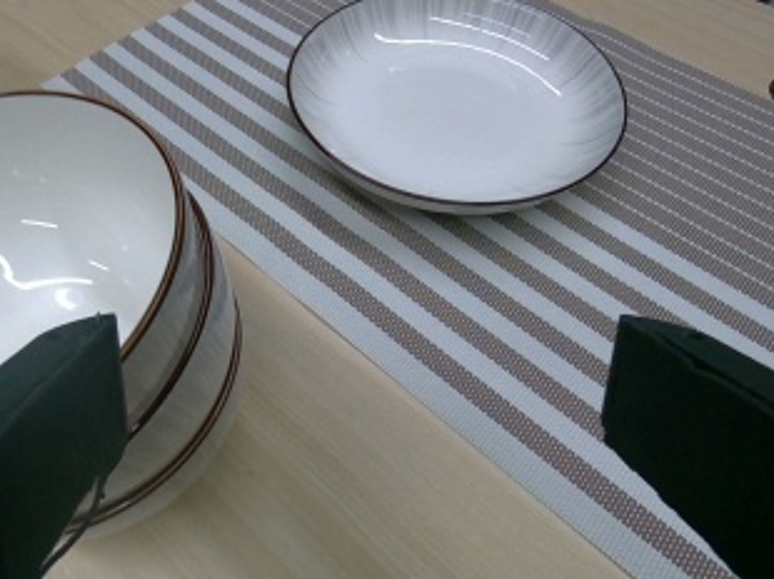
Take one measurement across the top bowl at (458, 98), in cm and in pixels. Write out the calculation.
Actual span ≈ 17.6 cm
Edges: (293, 107), (625, 107)
Span in pixels = 625 - 293 = 332 px
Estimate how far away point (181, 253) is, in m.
0.125
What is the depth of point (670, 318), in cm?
25.3
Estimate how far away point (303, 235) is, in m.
0.281
